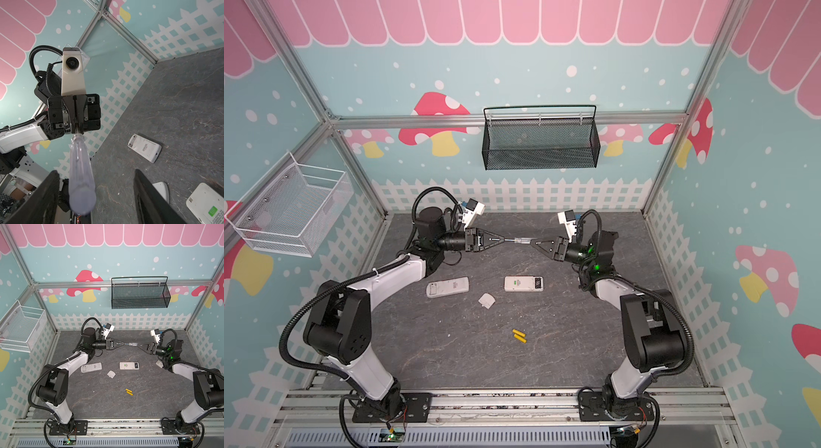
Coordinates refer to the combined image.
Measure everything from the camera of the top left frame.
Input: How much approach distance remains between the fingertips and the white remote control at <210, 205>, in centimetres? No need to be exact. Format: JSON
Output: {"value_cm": 6}
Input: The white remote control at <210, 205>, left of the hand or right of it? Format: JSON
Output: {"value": "right"}
